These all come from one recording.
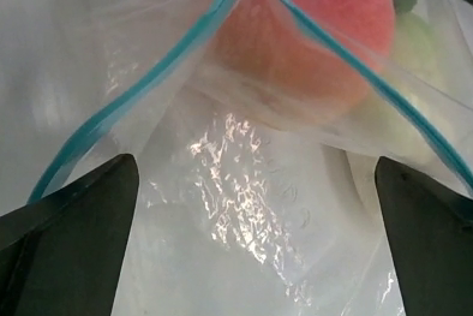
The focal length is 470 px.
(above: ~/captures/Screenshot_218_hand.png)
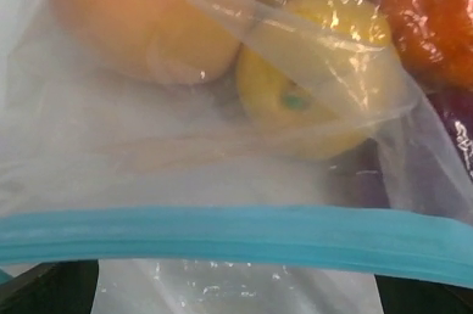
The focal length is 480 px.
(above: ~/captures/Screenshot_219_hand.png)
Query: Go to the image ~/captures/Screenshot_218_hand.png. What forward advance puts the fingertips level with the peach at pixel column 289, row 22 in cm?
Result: 5.2
